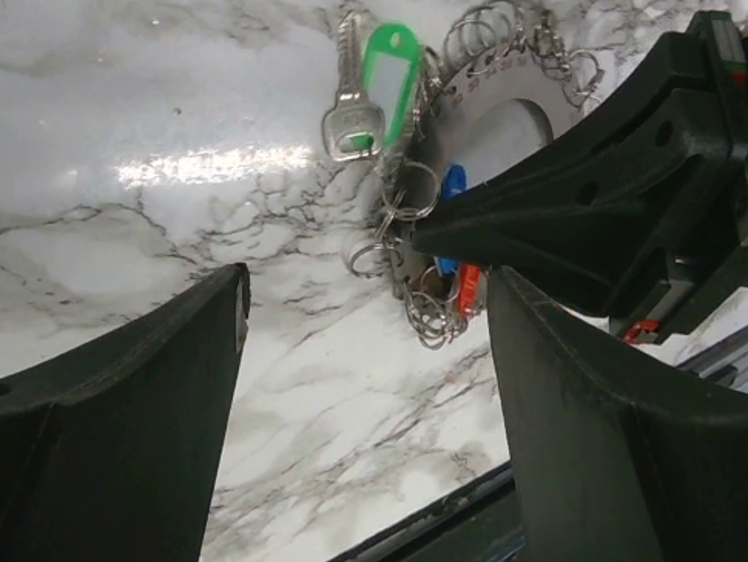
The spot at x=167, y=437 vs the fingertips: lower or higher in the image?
Lower.
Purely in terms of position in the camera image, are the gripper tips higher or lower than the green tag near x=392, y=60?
Lower.
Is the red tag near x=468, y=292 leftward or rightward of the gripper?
Right.
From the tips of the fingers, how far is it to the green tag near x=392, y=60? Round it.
4 inches.
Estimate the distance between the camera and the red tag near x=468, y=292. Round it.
11 inches.
